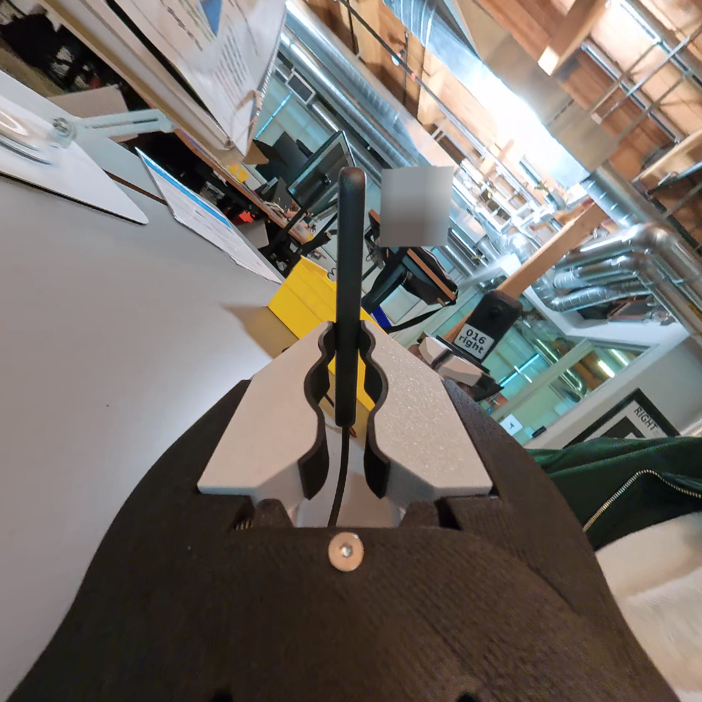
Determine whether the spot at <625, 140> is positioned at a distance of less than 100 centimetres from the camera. No.
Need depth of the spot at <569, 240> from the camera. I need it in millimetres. 2723 millimetres.
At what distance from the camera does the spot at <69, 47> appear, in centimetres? 304 centimetres.
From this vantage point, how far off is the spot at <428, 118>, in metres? 4.46 metres.
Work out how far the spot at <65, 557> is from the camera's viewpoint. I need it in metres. 0.10 metres.
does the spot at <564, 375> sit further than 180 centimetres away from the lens Yes.
